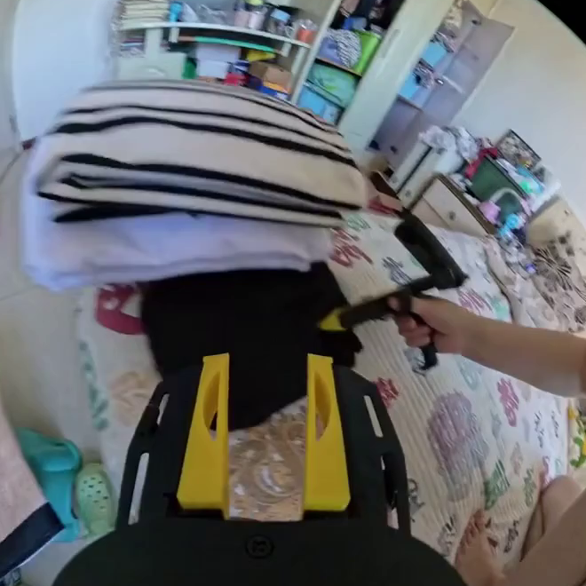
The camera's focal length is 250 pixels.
- which farther point (395, 537) vs the black shirt at pixel (245, 333): the black shirt at pixel (245, 333)
- which farther point (91, 340) vs point (227, 545): point (91, 340)
- which farther point (273, 420) vs point (482, 412): point (482, 412)
- which farther point (235, 480) vs point (171, 336): point (171, 336)
